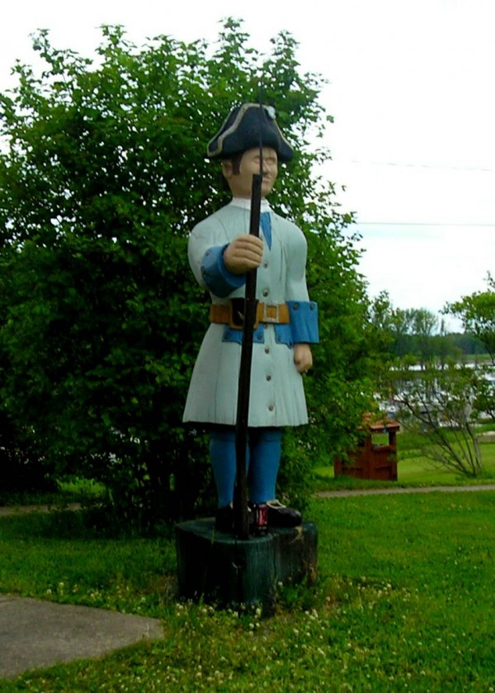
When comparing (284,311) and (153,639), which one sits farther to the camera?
(284,311)

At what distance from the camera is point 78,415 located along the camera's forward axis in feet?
25.2

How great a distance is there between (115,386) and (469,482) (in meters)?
8.43

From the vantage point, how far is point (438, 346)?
17.5 m

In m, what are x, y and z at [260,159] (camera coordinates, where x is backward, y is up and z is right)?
(-5.42, 1.06, 0.07)

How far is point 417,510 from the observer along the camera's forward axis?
10016 mm

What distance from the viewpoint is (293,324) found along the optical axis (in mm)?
5637

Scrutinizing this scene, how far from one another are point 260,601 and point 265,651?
64 cm

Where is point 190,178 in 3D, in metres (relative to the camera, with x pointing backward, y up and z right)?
(-7.75, 1.36, -0.47)

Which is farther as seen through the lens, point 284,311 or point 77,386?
point 77,386

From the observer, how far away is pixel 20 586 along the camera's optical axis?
18.9 feet

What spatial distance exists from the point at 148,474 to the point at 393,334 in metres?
9.16

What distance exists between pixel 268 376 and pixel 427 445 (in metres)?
12.9

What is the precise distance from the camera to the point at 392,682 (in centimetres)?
414

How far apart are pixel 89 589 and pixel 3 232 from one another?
381 cm

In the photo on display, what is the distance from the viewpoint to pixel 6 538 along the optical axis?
8047 mm

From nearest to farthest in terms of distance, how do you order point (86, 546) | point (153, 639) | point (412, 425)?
point (153, 639), point (86, 546), point (412, 425)

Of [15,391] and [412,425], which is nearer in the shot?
[15,391]

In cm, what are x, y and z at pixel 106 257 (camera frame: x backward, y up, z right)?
(-769, 72, -114)

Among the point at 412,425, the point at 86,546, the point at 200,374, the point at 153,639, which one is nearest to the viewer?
the point at 153,639

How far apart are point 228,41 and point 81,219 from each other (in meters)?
1.95

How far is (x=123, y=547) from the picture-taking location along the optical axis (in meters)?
7.13

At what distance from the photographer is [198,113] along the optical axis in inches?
302
